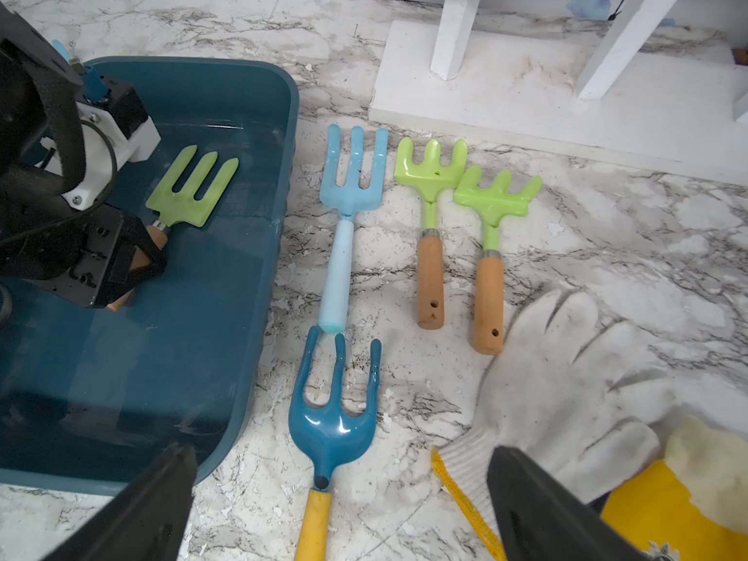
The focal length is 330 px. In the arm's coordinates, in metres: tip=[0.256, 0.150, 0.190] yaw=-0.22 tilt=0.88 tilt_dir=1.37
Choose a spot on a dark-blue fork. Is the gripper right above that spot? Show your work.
Dark-blue fork: at (330, 424)
Where the gripper would land: (339, 452)
Gap right in the picture: about -0.007 m
Gap up in the picture: about 0.018 m
Picture right, in the arm's axes = (cos(yaw), sin(yaw)) = (cos(-0.22), sin(-0.22)) = (0.976, -0.218)
Picture up, in the arm's axes = (-sin(yaw), cos(yaw)) = (0.218, 0.976)
Move = gap right * picture right + gap up * picture up = -0.007 * (0.976, -0.218) + 0.018 * (0.218, 0.976) = (-0.003, 0.019) m
Goal = tip + move = (0.256, 0.150) + (-0.003, 0.019) = (0.253, 0.169) m
Distance to move = sqrt((-0.003)^2 + 0.019^2) = 0.019 m
Lined up (within 0.02 m)? 0.019 < 0.02, so yes
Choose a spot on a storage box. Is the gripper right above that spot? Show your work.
Storage box: at (91, 379)
Where the gripper would land: (339, 452)
Gap right in the picture: about -0.214 m
Gap up in the picture: about 0.050 m
Picture right, in the arm's axes = (cos(yaw), sin(yaw)) = (cos(-0.22), sin(-0.22)) = (0.976, -0.218)
Picture up, in the arm's axes = (-sin(yaw), cos(yaw)) = (0.218, 0.976)
Move = gap right * picture right + gap up * picture up = -0.214 * (0.976, -0.218) + 0.050 * (0.218, 0.976) = (-0.198, 0.095) m
Goal = tip + move = (0.256, 0.150) + (-0.198, 0.095) = (0.058, 0.245) m
Distance to move = sqrt((-0.198)^2 + 0.095^2) = 0.220 m
Lined up (within 0.02 m)? 0.220 >= 0.02, so no
